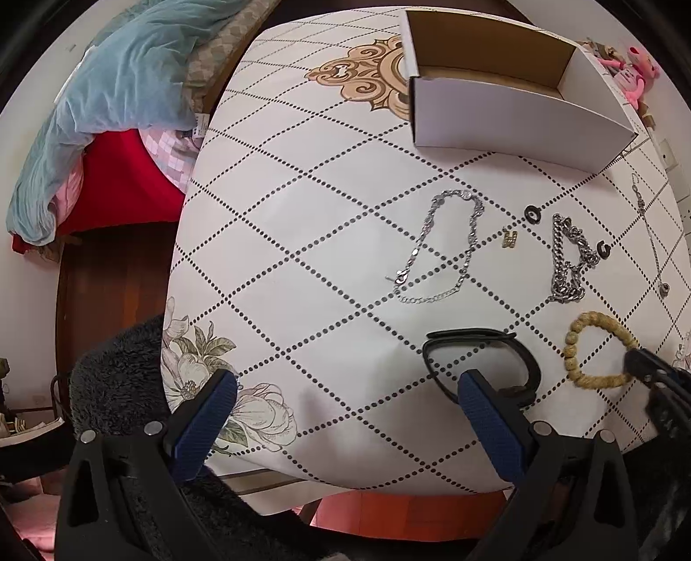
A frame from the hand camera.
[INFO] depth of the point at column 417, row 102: 13.8cm.
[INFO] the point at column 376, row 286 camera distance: 17.2cm.
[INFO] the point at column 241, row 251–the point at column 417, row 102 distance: 16.5cm.
